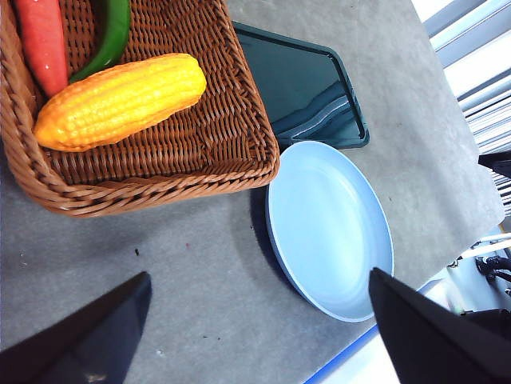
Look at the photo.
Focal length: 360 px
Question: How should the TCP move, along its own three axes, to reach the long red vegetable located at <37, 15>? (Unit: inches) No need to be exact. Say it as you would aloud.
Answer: Six inches left / four inches up / seven inches forward.

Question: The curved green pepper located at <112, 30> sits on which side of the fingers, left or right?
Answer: Left.

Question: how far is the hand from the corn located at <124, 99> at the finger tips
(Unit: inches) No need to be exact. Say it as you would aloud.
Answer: Seven inches.

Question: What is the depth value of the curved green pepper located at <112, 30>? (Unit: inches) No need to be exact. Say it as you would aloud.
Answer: Eleven inches.

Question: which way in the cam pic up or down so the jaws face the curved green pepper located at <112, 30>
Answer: Up.

